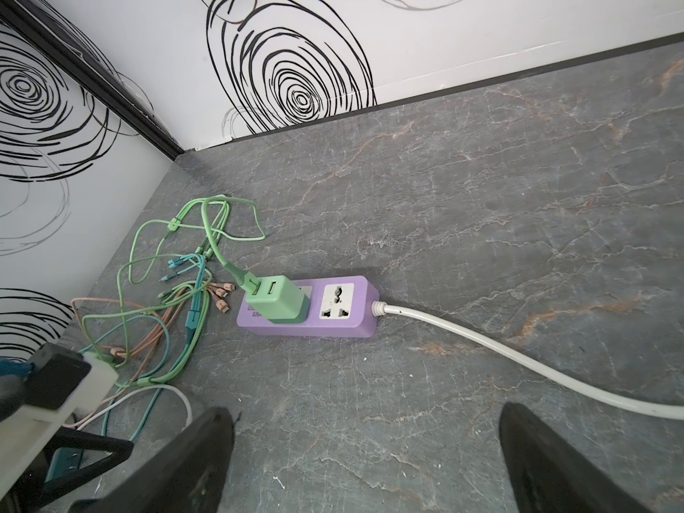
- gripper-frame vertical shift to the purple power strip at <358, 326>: Down 8.5 centimetres.
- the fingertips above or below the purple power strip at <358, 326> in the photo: Below.
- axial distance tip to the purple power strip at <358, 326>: 14.3 centimetres.
